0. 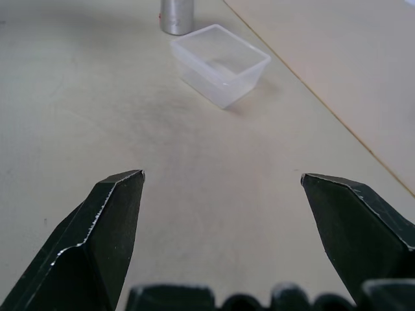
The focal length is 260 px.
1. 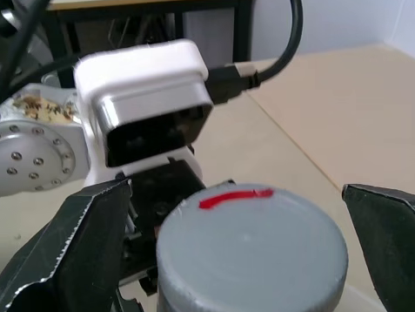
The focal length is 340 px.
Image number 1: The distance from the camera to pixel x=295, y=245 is 3.4 inches.
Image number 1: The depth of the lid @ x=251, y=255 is 3.2 inches.
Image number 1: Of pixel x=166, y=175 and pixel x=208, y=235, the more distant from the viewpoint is pixel x=166, y=175.
